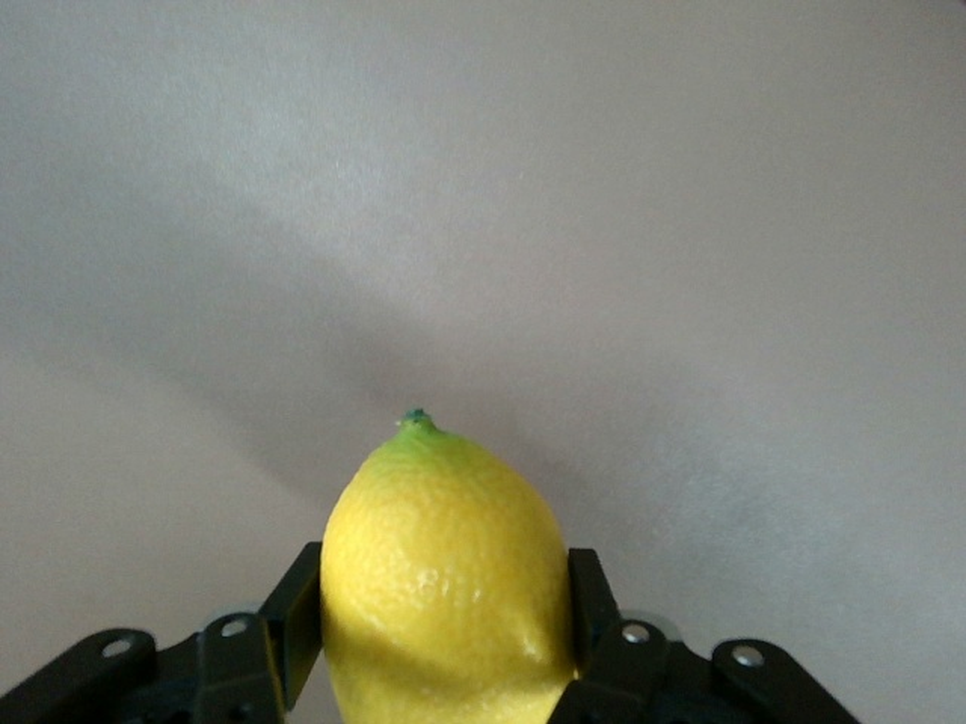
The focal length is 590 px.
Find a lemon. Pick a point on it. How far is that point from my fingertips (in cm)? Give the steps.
Where the fingertips would meet: at (451, 589), depth ≈ 16.4 cm
Lemon: at (447, 589), depth ≈ 12.1 cm
Ahead = object depth − fingertip depth = 12.1 − 16.4 = -4.3 cm
Right of the fingertips ≈ 0.2 cm
Down from the fingertips ≈ -1.6 cm
Straight-line distance = √(ahead² + right² + down²) = √((-4.3)² + 0.2² + (-1.6)²) = 4.6 cm
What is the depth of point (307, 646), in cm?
13.9
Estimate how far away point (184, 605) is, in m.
0.248
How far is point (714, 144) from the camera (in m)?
0.237
